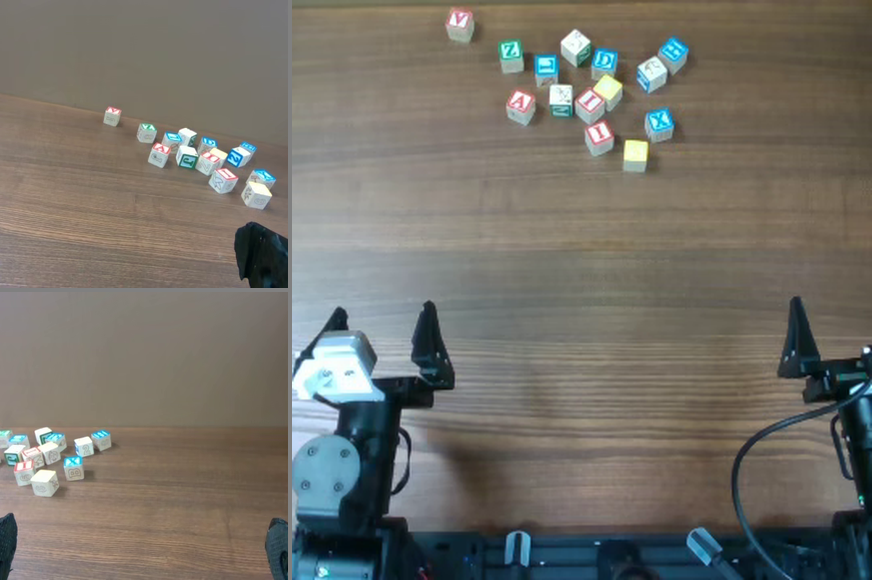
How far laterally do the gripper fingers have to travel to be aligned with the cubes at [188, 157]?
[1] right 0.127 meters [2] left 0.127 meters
1
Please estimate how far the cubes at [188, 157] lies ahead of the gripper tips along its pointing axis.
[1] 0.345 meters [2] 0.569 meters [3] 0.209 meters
1
